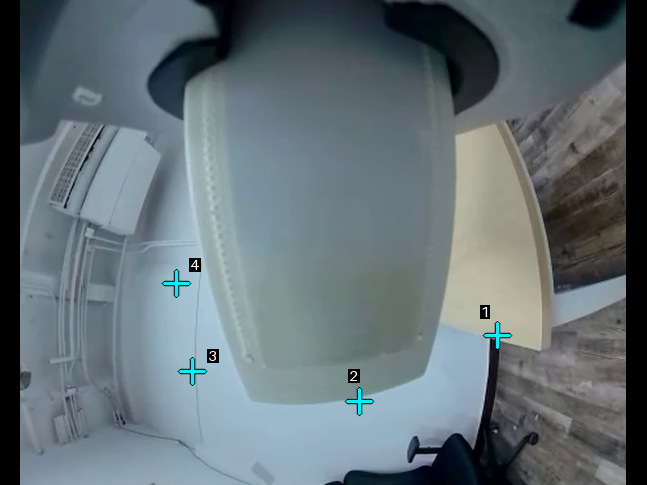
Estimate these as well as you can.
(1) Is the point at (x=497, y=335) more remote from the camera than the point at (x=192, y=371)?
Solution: no
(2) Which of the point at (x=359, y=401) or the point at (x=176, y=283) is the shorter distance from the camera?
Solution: the point at (x=359, y=401)
